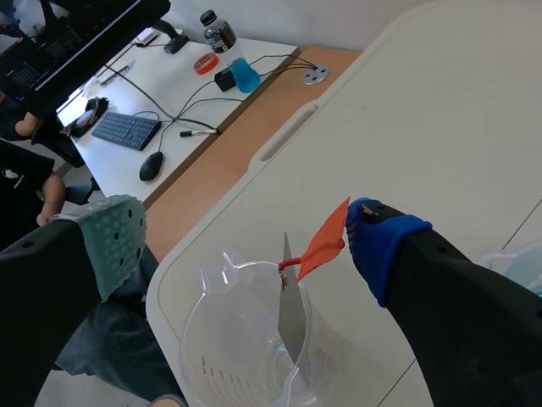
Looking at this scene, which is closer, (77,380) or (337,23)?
(337,23)

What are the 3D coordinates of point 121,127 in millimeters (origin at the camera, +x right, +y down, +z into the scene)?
(-547, -262, 1165)

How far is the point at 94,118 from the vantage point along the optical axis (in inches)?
52.47

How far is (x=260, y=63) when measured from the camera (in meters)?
1.00

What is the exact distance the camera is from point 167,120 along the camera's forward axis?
1.06 m

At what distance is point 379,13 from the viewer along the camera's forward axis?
696 millimetres

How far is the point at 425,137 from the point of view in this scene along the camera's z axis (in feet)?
1.08

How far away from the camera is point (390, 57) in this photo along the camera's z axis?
1.367 feet

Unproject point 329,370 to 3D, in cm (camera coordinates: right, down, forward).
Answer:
(4.0, 12.7, 24.7)

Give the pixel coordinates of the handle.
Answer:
(324, 242)

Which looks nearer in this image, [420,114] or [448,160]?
[448,160]

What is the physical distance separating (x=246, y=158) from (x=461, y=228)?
0.58 metres

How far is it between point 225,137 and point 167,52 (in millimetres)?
778

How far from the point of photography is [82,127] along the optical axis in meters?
1.33

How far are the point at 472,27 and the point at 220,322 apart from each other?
42.2cm

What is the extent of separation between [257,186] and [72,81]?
3.434 feet

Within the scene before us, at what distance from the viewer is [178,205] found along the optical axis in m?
0.81

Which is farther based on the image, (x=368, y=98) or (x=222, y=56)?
(x=222, y=56)
